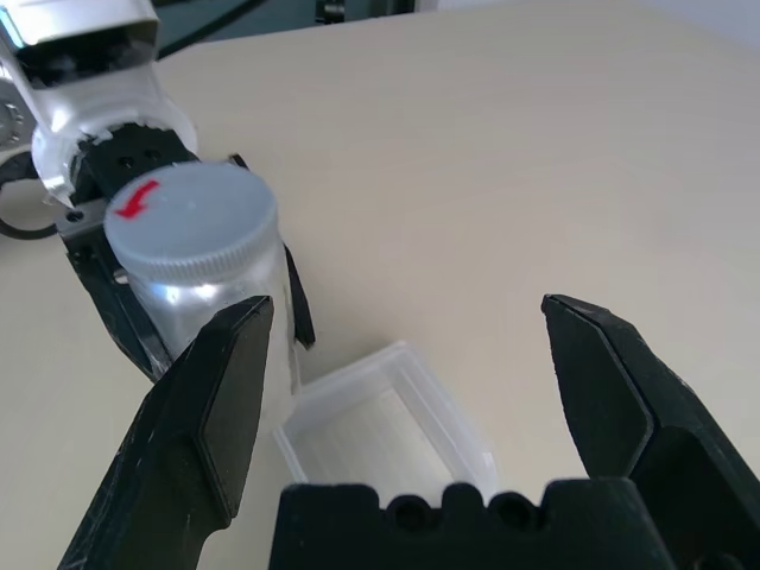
- Range to the grey round cap at (188, 222)? In centimeters, please.
- 13.5 centimeters
- Before I do anything, I need to know how wide the grey round cap at (188, 222) is. In centimeters, please.
- 4.8 centimeters
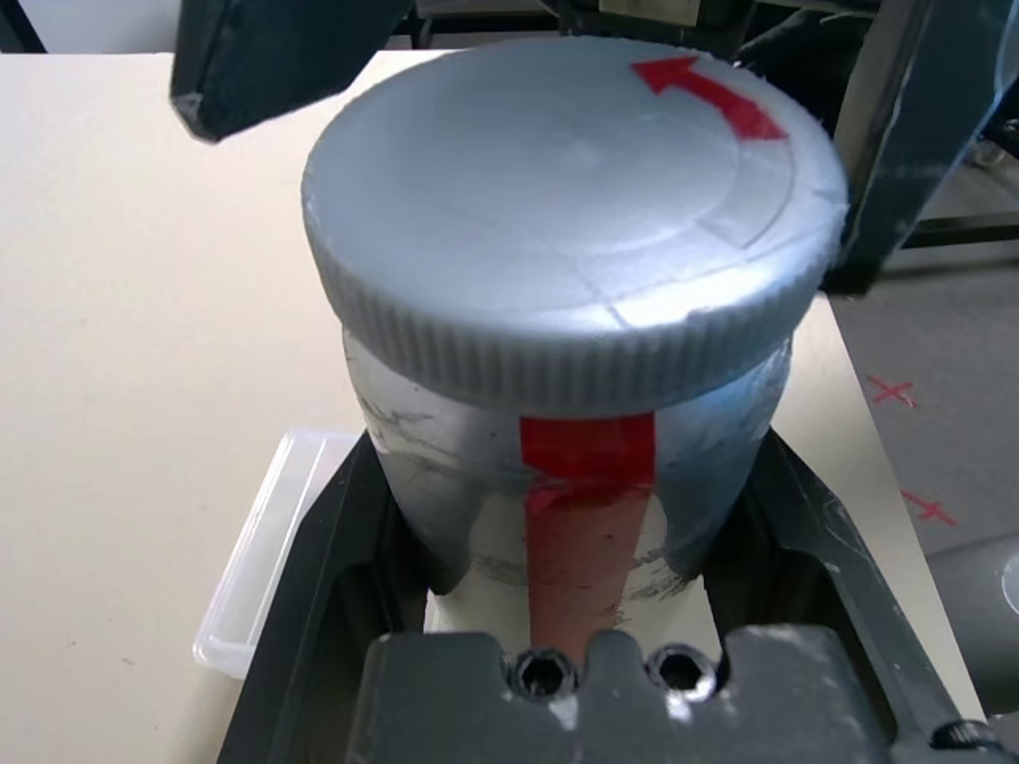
- Range to the cap? In centimeters, please.
- 5.9 centimeters
- Before I do anything, I need to know how wide the cap is. In centimeters, please.
- 5.1 centimeters
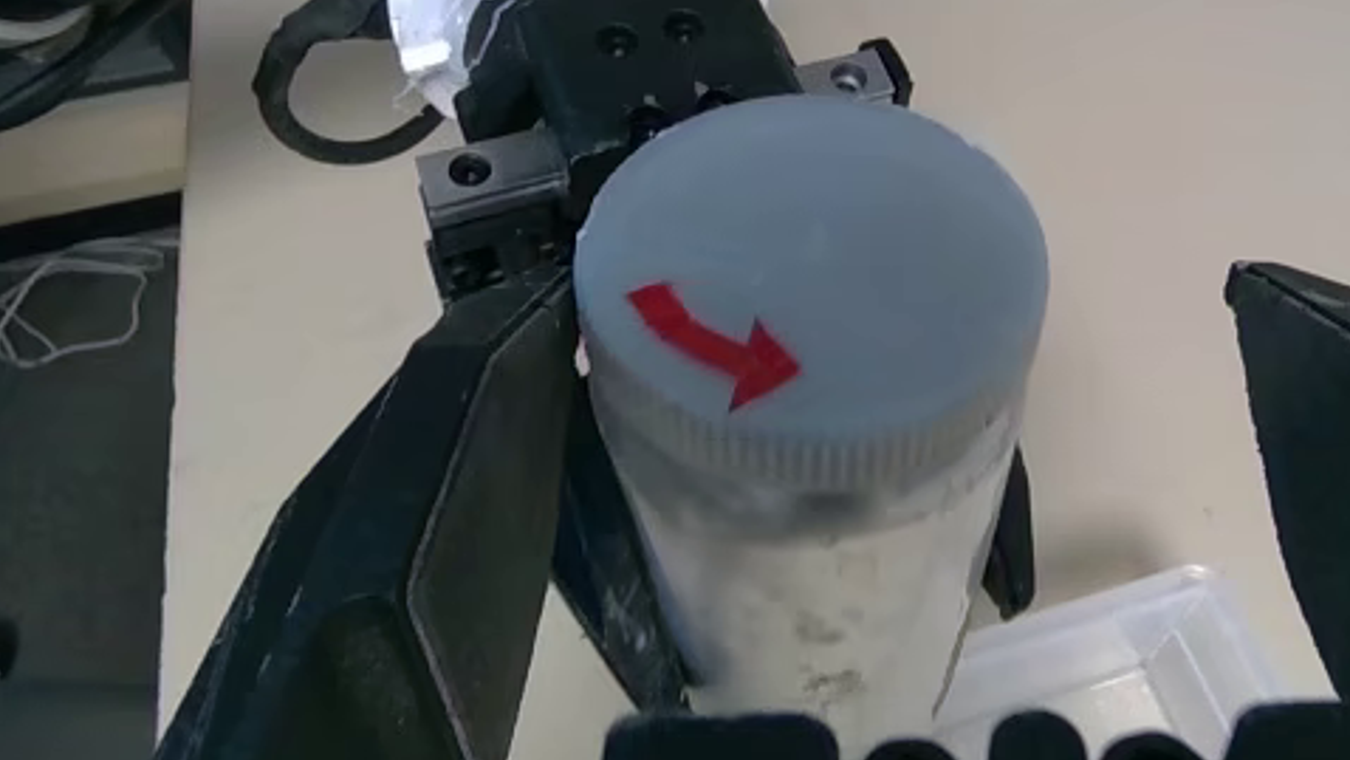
- Range to the grey round cap at (814, 275)? In centimeters, please.
- 11.4 centimeters
